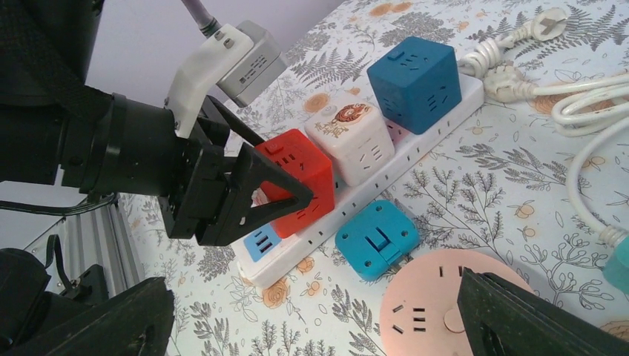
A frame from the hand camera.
- Does moving the red cube adapter a short way to the left in the image take it farther from the pink round socket?
- yes
- If the camera were pointing due north, would the white power strip be west or east of the red cube adapter?
- east
- If the picture stays fixed, which way must the frame move to put the pink round socket in the centre, right or left?
- right
- In the camera's view, which way, right or left, should the white power strip be pushed to move it away from the gripper?
- right
